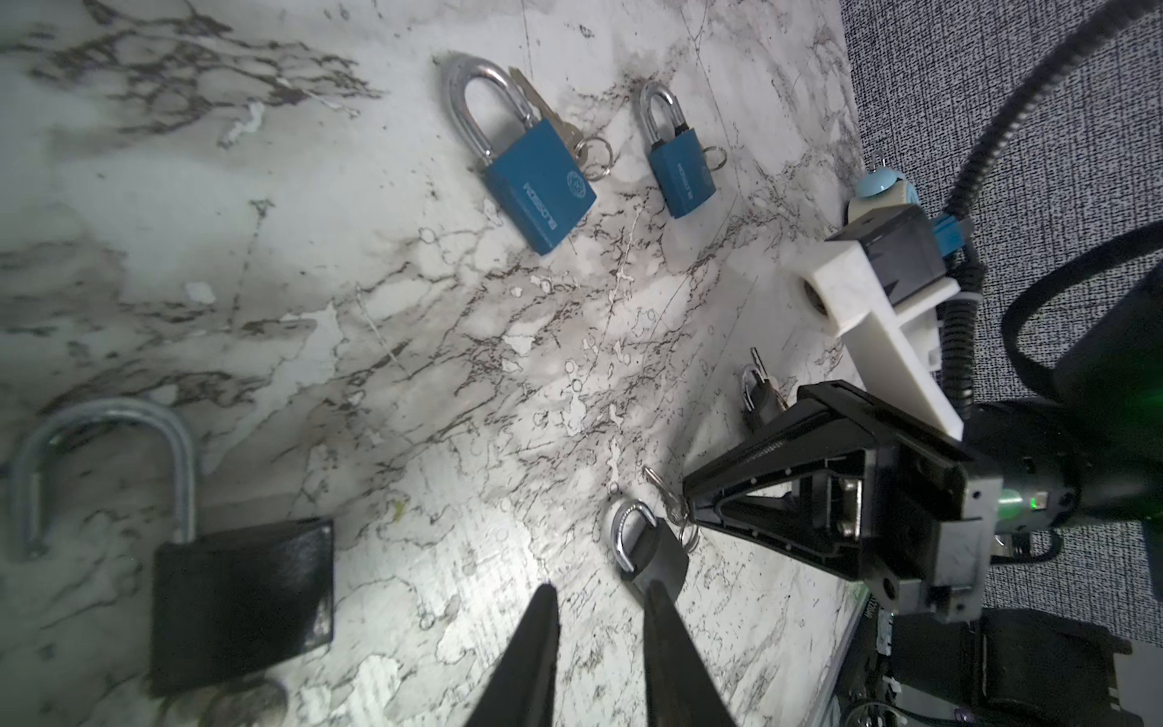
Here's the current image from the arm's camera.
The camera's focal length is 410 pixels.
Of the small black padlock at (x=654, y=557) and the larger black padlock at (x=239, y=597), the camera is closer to the larger black padlock.
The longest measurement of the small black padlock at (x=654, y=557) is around 0.046 m.
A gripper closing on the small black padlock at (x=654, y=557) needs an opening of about 0.030 m.
